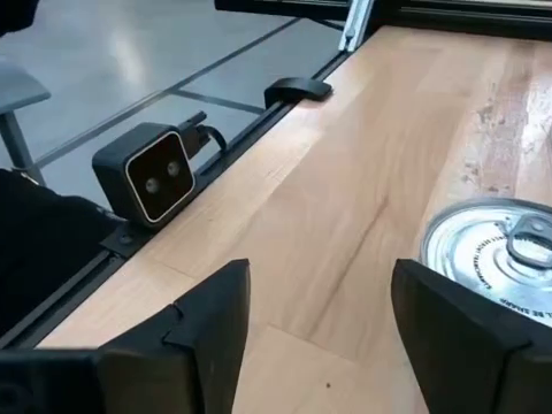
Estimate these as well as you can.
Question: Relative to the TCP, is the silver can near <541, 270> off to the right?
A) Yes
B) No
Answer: A)

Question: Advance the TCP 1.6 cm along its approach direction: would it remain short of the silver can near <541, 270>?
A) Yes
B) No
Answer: A)

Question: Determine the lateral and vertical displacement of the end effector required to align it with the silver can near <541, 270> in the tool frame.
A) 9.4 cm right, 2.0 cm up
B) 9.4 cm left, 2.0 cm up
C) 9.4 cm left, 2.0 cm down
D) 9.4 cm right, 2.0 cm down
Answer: D)

